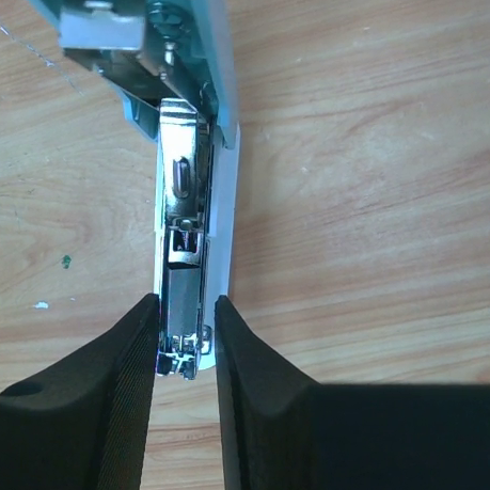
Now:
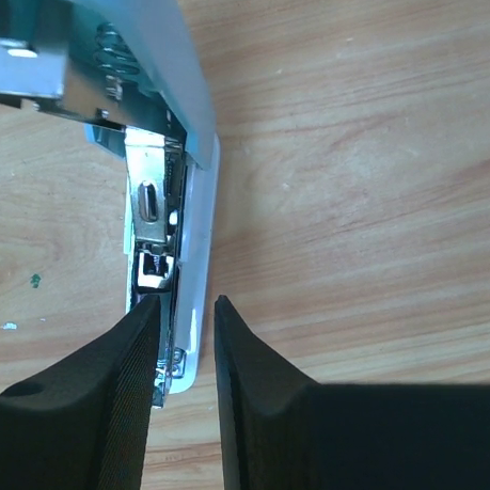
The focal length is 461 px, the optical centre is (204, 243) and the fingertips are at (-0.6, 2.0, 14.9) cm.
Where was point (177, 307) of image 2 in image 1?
[206, 283]
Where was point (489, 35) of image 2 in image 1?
out of view
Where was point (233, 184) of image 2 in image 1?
[254, 168]
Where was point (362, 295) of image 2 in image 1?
[379, 276]
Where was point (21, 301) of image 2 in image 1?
[53, 281]
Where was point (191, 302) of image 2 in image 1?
[219, 279]
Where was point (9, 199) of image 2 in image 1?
[43, 183]
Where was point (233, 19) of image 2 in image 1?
[255, 11]
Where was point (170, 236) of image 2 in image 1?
[199, 212]
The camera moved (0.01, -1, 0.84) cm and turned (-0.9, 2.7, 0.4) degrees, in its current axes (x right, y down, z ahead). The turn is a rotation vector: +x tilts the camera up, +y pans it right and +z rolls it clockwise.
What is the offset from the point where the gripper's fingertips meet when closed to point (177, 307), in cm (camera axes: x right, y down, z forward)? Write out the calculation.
Same point in image 1: (206, 283)
Lens distortion: small
Without the rotation = (206, 283) rotated by (0.9, -2.7, -0.4) degrees = (185, 276)
Parallax in y = 276 - 307 = -31 px
Pixels from centre = 276 - 243 = 33 px
Depth = (focal length * move down - pixels from centre * move ahead) / parallax = (461 * (-1) - 33 * 0.84) / (-31) = (-461 - 27.72) / (-31) = -488.72 / (-31) = 15.8 cm
Right of the camera = (x - centre x) * depth / focal length = (177 - 204) * 15.8 / 461 = -0.9 cm
Down from the camera = (y - centre y) * depth / focal length = (307 - 243) * 15.8 / 461 = 2.2 cm
From the fingertips = (right, down, depth) - fingertips = (-0.9, 2.2, 15.8) - (-0.6, 2.0, 14.9) = (-0.3, 0.2, 0.9) cm
Would the fingertips close on that exact spot? yes
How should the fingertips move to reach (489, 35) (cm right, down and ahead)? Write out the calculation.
Same point in image 1: out of view, so can't triangulate
Estimated depth ~ 14.4 cm
Right of the camera = (x - centre x) * depth / focal length = (489 - 204) * 14.4 / 461 = 8.9 cm
Down from the camera = (y - centre y) * depth / focal length = (35 - 243) * 14.4 / 461 = -6.5 cm
From the fingertips = (right, down, depth) - fingertips = (8.9, -6.5, 14.4) - (-0.6, 2.0, 14.9) = (9.5, -8.5, -0.5) cm
Would the fingertips close on that exact spot? no
